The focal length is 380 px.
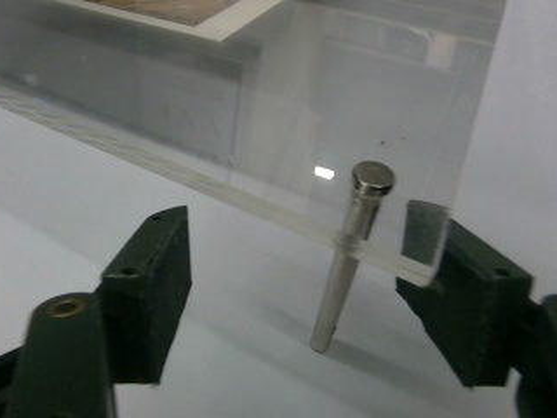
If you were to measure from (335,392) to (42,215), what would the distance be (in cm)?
12.8

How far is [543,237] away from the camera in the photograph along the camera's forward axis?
0.445ft

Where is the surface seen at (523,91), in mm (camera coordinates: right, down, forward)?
(110, -53, 174)

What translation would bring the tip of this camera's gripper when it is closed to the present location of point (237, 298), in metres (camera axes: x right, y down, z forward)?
(-0.018, 0.022, 0.014)

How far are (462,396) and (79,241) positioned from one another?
139 mm

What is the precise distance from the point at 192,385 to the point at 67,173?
0.105 meters

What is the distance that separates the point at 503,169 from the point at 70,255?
17.0cm

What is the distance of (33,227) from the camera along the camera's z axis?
0.474ft

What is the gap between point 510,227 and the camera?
5.44 inches

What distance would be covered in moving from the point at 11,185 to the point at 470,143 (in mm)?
194

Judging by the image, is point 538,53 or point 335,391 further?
point 538,53

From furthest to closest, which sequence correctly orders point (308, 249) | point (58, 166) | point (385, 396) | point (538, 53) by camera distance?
point (538, 53) → point (58, 166) → point (308, 249) → point (385, 396)

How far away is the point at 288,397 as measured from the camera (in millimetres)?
110

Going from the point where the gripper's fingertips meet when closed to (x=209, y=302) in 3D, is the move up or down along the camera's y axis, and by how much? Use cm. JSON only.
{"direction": "down", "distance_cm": 2.3}

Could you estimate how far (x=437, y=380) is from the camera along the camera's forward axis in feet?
0.368

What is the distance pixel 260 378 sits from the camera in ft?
0.371

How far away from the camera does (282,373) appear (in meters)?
0.114

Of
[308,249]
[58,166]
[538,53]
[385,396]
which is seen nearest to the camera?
[385,396]

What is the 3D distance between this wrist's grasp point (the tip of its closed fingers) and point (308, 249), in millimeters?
24

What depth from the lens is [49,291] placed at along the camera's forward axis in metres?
0.130

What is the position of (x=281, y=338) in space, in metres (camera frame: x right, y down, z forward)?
(0.001, 0.041, 0.119)

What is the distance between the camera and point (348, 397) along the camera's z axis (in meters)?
0.110

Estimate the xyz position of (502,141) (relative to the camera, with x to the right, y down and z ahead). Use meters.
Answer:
(0.092, -0.028, 0.159)

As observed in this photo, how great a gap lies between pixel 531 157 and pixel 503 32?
0.272ft

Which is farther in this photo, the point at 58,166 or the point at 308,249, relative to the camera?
the point at 58,166

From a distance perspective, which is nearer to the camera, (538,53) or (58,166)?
(58,166)

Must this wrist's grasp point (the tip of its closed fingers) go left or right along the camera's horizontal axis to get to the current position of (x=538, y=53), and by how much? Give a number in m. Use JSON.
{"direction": "right", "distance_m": 0.121}
